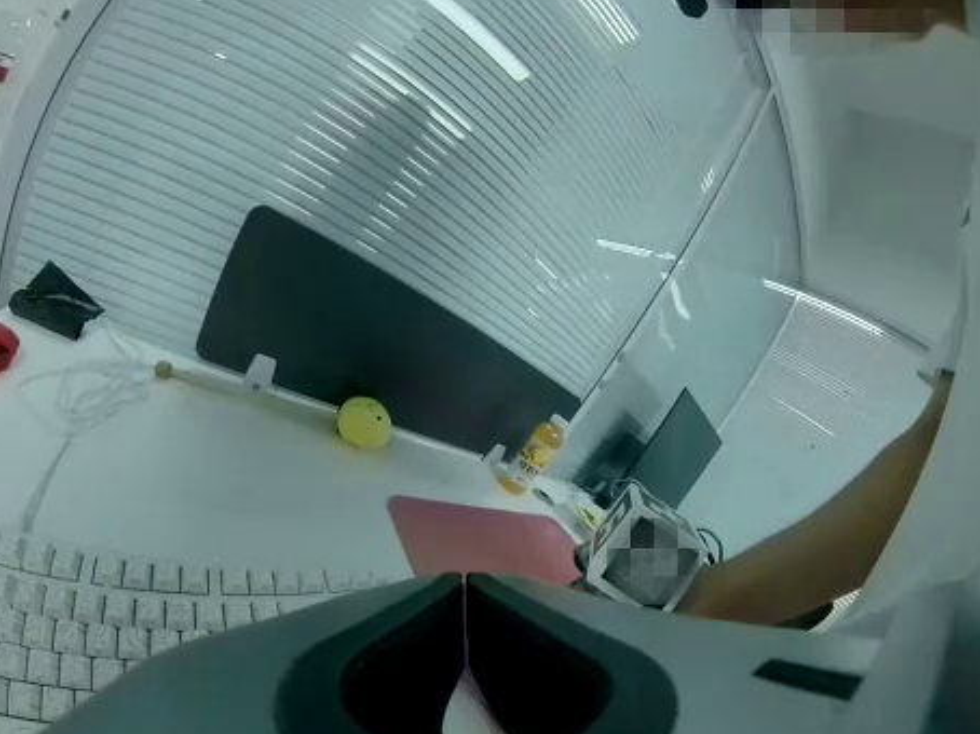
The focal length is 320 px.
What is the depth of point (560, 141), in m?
0.473
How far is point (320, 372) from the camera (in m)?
0.490
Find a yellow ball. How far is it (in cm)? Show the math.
Position in the image: (363, 424)
Edges: (337, 424), (391, 424)
Size in pixels = 391 − 337 = 54 px
Actual size ≈ 8.2 cm
Distance from the camera = focal length × actual size ÷ size in pixels = 320 × 8.2 ÷ 54 = 48.6 cm
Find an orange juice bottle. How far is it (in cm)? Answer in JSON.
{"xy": [536, 454], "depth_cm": 67.0}
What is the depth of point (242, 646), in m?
0.055
